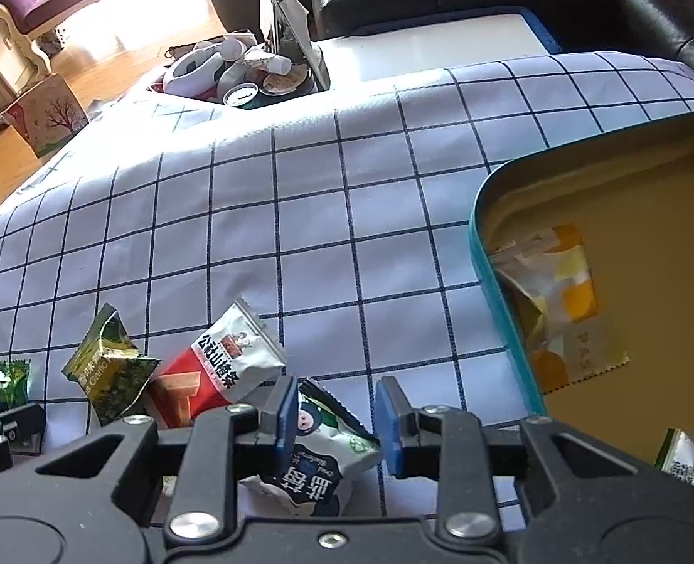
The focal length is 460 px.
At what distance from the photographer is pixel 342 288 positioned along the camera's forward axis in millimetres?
241

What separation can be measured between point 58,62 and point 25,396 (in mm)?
2675

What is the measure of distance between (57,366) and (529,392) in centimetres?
27.1

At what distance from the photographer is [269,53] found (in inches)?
26.17

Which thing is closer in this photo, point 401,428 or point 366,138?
point 401,428

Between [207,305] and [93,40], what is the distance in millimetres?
2841

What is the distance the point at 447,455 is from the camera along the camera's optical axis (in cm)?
7.6

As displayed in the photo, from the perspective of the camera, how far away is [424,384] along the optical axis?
0.21 metres

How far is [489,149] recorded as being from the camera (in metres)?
0.26

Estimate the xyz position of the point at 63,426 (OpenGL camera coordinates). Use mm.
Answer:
(-171, -88, -237)

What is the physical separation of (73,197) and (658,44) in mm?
1066

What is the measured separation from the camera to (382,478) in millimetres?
196

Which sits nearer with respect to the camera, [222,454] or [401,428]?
[222,454]

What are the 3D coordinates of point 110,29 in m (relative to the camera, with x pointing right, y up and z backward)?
(-1.394, 1.499, -2.227)

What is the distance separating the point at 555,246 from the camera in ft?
0.70

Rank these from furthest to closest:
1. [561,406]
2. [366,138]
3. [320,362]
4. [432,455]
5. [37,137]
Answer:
1. [37,137]
2. [366,138]
3. [320,362]
4. [561,406]
5. [432,455]

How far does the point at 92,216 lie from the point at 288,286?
0.17m

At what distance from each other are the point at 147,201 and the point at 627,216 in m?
0.30

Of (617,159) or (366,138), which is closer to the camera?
(617,159)

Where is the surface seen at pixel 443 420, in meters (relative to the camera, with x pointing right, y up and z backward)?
(0.020, -0.028, -0.092)

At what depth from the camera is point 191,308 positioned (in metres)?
0.25

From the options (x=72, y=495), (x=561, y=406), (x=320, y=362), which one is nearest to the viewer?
(x=72, y=495)

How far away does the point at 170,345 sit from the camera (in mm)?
247
